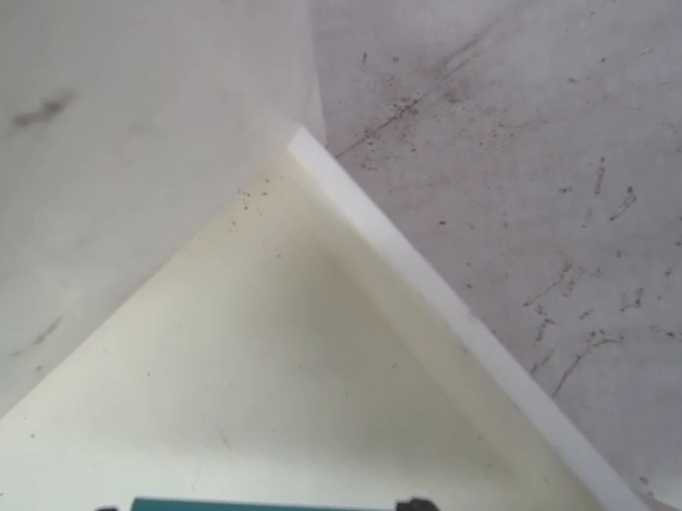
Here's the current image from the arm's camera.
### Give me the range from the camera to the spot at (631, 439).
16.5 cm

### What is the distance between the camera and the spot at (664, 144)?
18.0 cm

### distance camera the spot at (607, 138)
18.1 cm

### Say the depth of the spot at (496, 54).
18.8 cm

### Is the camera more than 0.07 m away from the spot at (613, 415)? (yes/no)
yes

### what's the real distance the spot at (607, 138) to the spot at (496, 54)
4.4 cm

